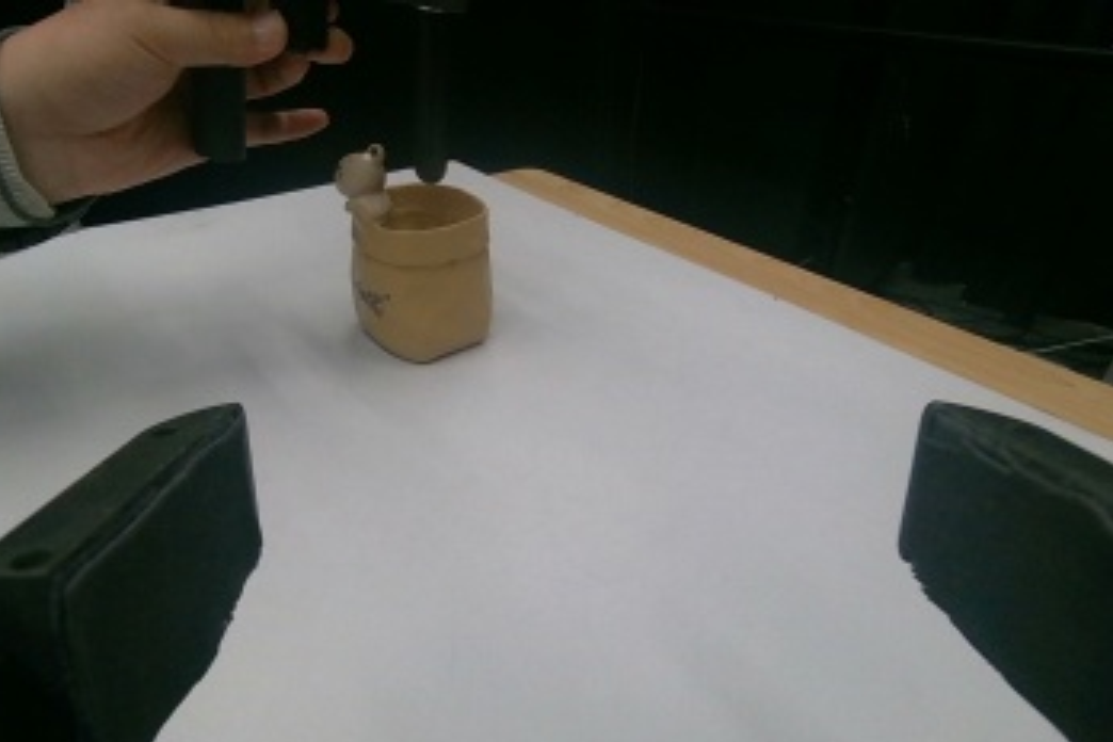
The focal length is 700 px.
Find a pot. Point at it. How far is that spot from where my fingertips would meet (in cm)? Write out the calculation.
Where the fingertips would meet: pixel (568, 424), depth ≈ 11.2 cm
Pot: pixel (420, 279), depth ≈ 35.5 cm
Ahead = object depth − fingertip depth = 35.5 − 11.2 = 24.3 cm
Right of the fingertips ≈ -5.6 cm
Down from the fingertips ≈ -5.9 cm
Total distance = √(ahead² + right² + down²) = √(24.3² + (-5.6)² + (-5.9)²) = 25.6 cm
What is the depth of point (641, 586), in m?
0.254
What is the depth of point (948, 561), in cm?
8.3
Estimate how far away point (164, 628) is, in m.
0.069
